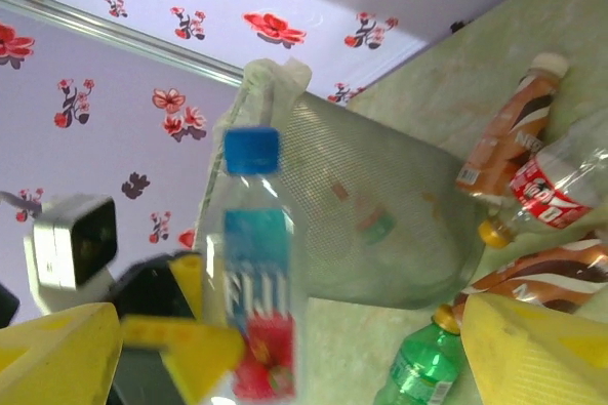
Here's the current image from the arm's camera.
### If the gripper's lateral error is its position minus the white cap located at [548, 62]'s, with leftward positive in the camera view, is that error positive or negative?
positive

### Suppose the white cap located at [548, 62] gets packed so it sits right over the green bottle located at [429, 362]. In the photo, does the white cap located at [548, 62] move left or right?
left

### Suppose the white cap located at [548, 62] and the blue-capped bottle located at [253, 231] traded spots. Would the white cap located at [548, 62] then be farther from the camera than the blue-capped bottle located at [253, 231]?
no

### Were this image turned on its side counterclockwise, would the blue-capped bottle located at [253, 231] be shown below or above the green bottle located at [429, 362]?
below

### If pixel rows were numbered from the bottom of the photo upward, which of the green bottle located at [429, 362] or the white cap located at [548, 62] would sit on a lower-numbered row?
the green bottle

### If y grows downward from the top of the photo, does the white cap located at [548, 62] have a bigger y than the green bottle located at [429, 362]?
no

